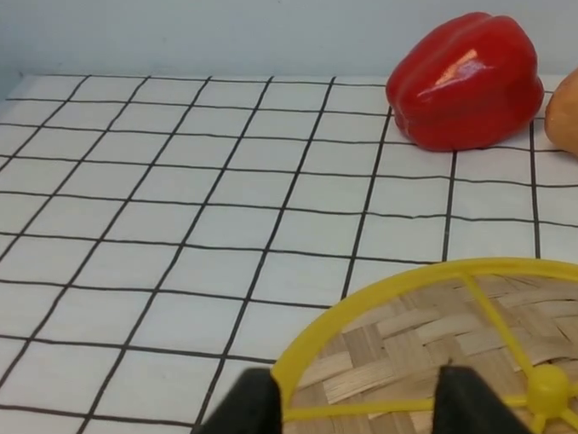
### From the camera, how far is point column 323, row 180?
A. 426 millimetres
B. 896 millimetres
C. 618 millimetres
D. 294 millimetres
A

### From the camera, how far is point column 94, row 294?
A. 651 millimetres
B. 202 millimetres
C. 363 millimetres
C

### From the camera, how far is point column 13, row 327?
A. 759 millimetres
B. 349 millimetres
B

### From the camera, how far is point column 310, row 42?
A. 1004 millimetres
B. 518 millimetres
B

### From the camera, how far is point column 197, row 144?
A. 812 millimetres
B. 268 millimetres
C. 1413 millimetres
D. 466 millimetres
D

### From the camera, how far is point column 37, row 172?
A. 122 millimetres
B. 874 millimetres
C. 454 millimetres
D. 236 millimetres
C

